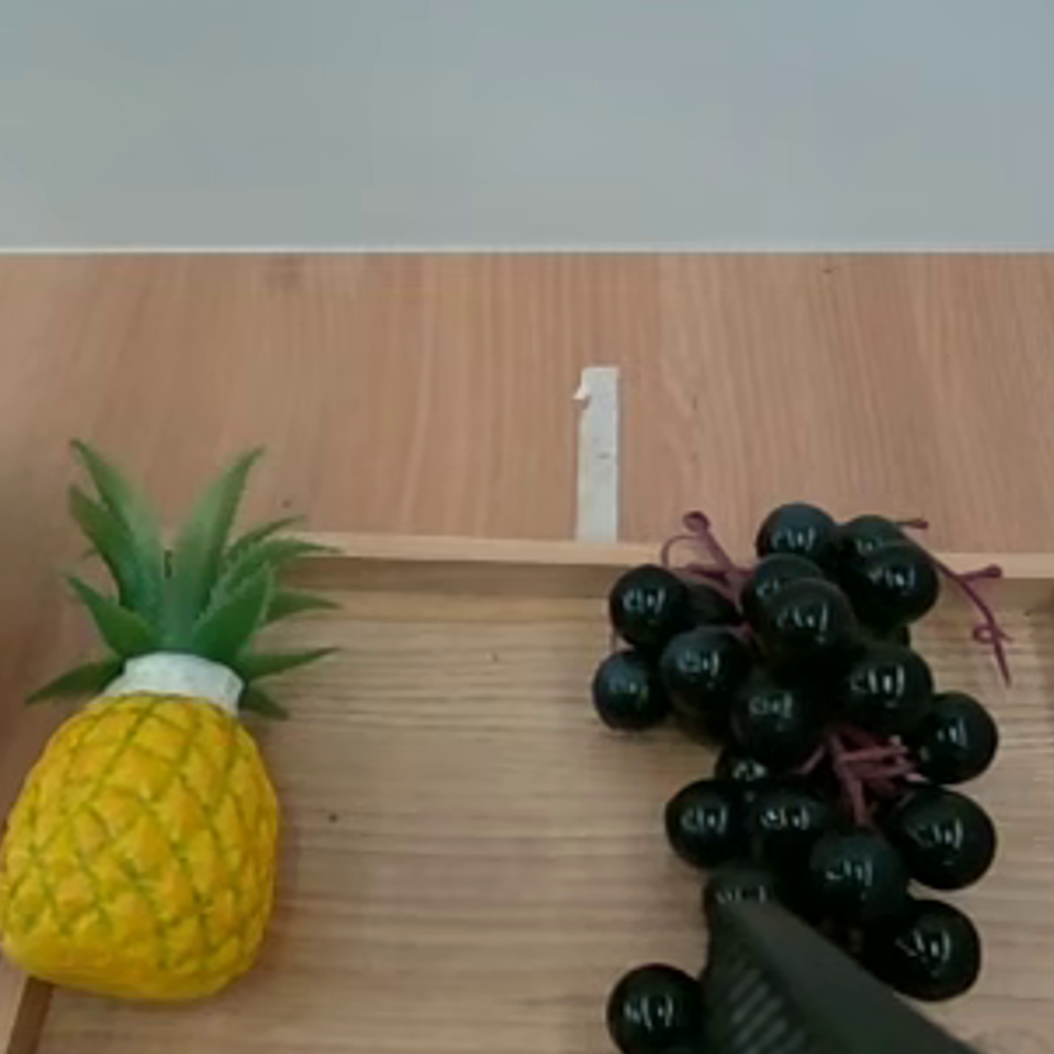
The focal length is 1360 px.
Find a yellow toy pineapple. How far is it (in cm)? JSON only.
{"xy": [134, 877], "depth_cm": 27.2}
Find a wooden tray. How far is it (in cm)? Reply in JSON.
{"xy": [477, 866], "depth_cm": 32.8}
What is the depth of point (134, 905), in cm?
27.0
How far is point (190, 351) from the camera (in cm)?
45.7
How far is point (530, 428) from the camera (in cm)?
42.6
